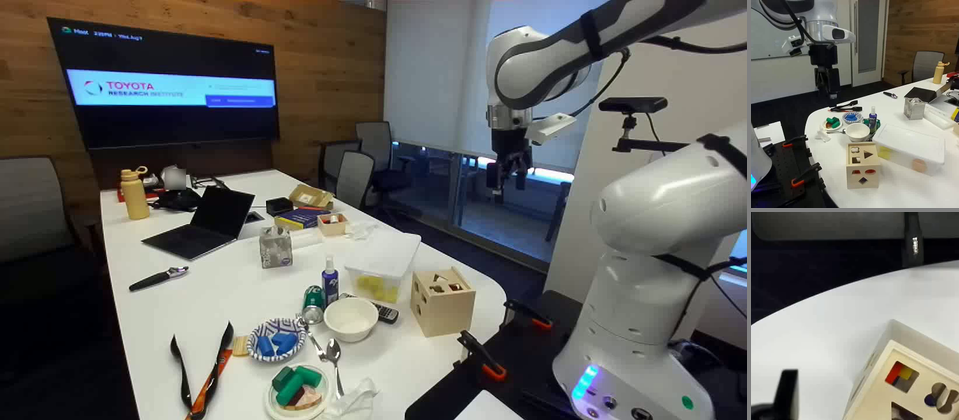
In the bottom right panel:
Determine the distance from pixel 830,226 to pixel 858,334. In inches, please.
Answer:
about 7.2 inches
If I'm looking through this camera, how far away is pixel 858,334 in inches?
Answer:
about 23.9 inches
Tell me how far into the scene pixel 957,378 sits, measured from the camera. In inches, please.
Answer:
about 19.0 inches
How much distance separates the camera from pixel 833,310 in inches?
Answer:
about 23.9 inches
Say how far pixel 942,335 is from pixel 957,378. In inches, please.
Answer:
about 4.7 inches
